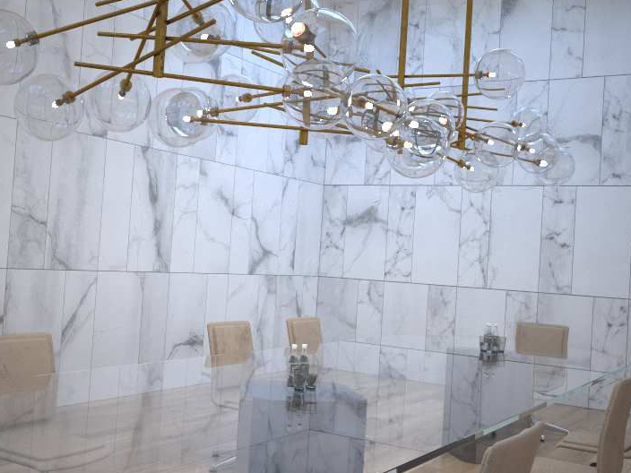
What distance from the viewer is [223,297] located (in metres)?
9.08

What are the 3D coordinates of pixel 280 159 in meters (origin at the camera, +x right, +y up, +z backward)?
(-0.44, 0.97, -9.96)

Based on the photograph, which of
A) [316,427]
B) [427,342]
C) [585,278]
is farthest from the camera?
[585,278]

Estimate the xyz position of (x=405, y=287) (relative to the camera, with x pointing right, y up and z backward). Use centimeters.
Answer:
(115, -65, -1016)

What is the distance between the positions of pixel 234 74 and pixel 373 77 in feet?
4.11

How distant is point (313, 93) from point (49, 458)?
162 centimetres

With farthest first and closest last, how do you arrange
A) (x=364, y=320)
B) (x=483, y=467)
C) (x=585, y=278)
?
(x=364, y=320), (x=585, y=278), (x=483, y=467)

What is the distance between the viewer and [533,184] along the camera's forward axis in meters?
9.38

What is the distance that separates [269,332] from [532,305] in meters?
3.19

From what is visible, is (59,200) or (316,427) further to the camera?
(59,200)

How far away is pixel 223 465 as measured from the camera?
2446mm

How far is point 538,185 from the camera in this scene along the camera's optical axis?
9.36m

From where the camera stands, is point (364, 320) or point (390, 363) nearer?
point (390, 363)

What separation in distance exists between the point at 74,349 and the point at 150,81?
8.99 ft

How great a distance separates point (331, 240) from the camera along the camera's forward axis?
1078 cm

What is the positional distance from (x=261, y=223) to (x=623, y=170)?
13.8 feet

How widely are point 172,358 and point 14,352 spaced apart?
4315 millimetres

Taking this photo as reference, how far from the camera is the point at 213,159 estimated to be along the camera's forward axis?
885cm

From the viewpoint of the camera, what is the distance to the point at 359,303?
10.5 metres

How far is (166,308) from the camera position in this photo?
8.27 m

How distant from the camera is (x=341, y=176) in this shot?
35.3 ft

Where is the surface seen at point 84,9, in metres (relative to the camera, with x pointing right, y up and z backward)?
(-2.10, 2.06, -7.20)

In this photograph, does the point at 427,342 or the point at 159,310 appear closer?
the point at 427,342
